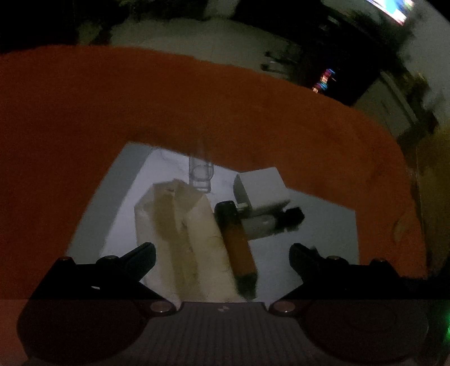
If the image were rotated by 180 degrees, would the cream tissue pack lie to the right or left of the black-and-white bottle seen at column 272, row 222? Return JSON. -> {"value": "right"}
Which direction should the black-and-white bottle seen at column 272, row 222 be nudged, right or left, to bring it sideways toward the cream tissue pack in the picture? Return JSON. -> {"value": "left"}
